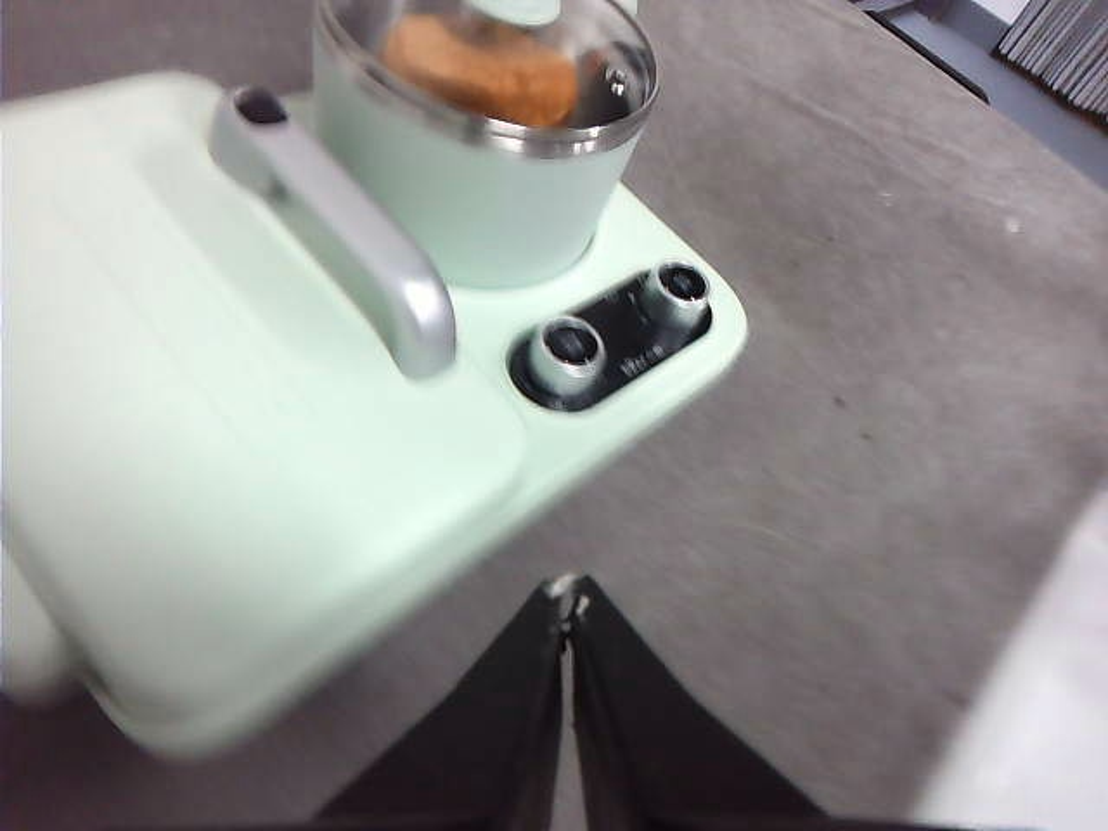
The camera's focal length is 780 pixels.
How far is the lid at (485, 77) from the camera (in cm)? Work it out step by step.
Real span: about 13.2 cm
Opposite edges: (359, 77), (655, 77)
Span in pixels = 655 - 359 = 296 px
Depth = focal length * real span / span in pixels = 780 * 13.2 / 296 = 34.8 cm
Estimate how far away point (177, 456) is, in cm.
26.7
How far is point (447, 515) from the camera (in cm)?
28.1
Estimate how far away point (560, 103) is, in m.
0.363
